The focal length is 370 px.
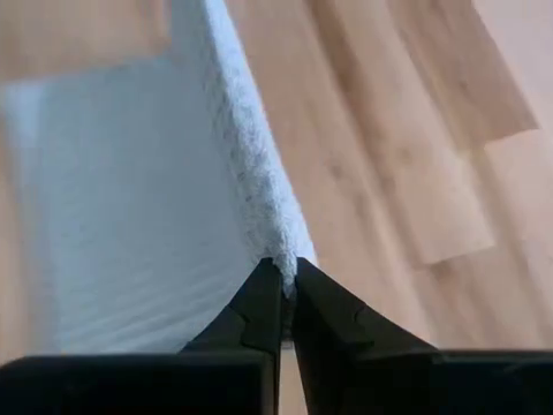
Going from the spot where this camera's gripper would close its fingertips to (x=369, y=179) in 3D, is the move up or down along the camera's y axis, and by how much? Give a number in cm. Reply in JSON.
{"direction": "up", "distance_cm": 3.3}

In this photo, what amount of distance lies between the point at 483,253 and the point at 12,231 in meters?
0.249

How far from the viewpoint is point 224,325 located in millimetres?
66

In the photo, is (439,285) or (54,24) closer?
(439,285)

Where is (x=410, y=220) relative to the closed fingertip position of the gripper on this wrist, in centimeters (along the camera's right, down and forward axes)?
(6.2, -1.3, 8.0)

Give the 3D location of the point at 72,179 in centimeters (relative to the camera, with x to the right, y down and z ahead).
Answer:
(-11.9, -1.6, 21.0)

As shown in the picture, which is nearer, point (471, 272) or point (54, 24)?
point (471, 272)

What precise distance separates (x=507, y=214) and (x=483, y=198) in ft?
0.043

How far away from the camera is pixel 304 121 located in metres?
0.203

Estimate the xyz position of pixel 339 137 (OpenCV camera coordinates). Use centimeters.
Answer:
(3.3, -3.7, 20.0)

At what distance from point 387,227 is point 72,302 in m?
0.169

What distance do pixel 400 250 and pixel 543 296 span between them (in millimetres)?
66

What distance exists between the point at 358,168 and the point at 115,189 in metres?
0.134

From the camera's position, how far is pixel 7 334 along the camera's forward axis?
0.619 feet

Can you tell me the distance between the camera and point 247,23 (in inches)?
8.61

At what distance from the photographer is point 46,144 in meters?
0.214

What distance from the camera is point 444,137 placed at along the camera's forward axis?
0.646ft

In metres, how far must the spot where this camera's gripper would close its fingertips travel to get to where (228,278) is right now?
0.091

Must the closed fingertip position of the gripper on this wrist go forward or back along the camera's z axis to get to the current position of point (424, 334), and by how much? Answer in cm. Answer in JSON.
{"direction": "forward", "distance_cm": 6.9}

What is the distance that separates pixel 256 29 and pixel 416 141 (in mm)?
110

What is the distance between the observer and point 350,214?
0.191 meters

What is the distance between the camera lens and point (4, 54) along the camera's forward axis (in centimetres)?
22.6

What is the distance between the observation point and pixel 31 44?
0.227 m

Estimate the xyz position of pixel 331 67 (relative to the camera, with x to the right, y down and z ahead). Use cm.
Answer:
(3.0, -7.7, 21.0)
